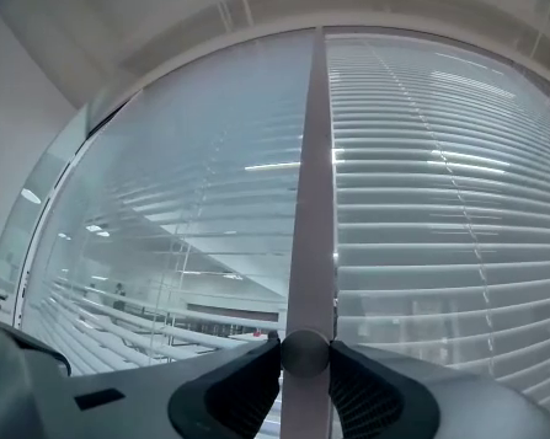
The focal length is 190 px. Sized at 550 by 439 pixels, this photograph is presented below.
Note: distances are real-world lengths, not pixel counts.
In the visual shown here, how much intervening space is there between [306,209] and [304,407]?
0.146m

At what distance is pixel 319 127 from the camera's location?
0.197m

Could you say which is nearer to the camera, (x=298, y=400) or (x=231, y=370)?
(x=231, y=370)

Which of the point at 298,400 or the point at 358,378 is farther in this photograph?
the point at 298,400

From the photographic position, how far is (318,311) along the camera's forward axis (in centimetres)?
11.0

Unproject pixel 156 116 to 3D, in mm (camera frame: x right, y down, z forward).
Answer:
(-374, -330, 520)

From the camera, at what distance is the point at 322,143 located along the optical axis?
18.3 centimetres

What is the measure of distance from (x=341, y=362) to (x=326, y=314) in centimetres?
3.4

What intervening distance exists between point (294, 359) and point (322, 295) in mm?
45

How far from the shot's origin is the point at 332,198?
0.486 ft

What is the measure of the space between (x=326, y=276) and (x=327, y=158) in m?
0.111

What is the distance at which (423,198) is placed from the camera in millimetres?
152

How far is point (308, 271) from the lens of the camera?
125 millimetres

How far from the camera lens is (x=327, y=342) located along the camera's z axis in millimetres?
93

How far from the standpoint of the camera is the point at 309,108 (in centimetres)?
22.3

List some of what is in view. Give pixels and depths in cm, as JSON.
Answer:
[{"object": "round control knob", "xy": [303, 352], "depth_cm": 9.4}]

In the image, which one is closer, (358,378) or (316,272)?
(358,378)

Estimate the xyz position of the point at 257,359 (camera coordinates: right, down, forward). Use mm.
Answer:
(-11, 69, 77)
